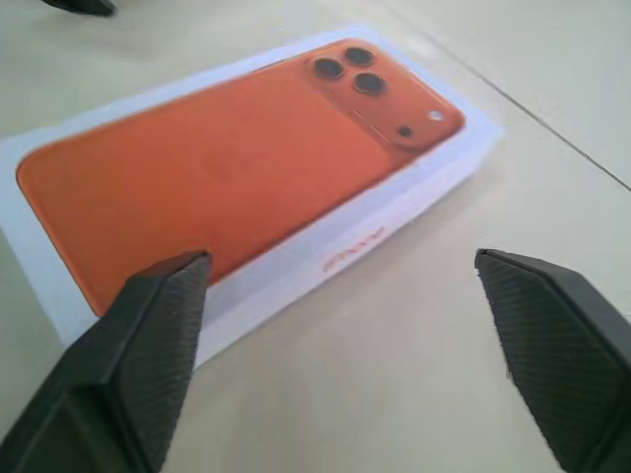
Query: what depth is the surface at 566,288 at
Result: 0.071 m
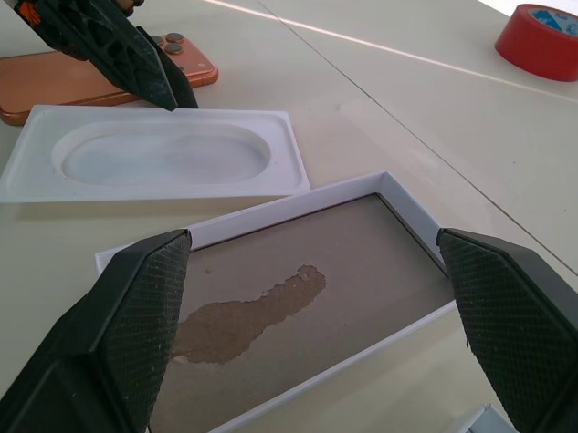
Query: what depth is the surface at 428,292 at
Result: 0.199 m
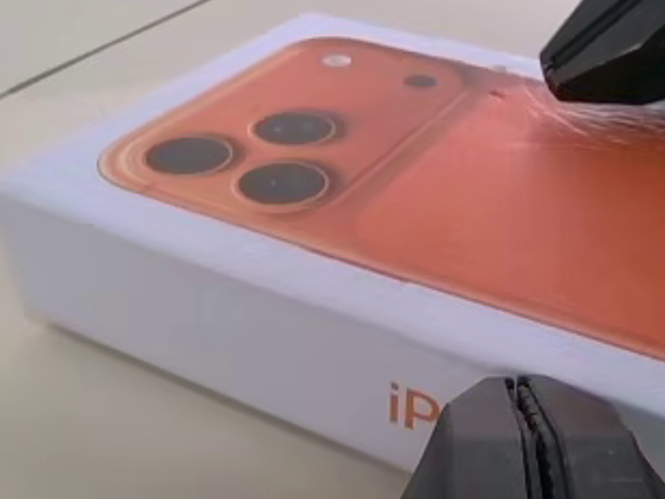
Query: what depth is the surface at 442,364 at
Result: 0.110 m
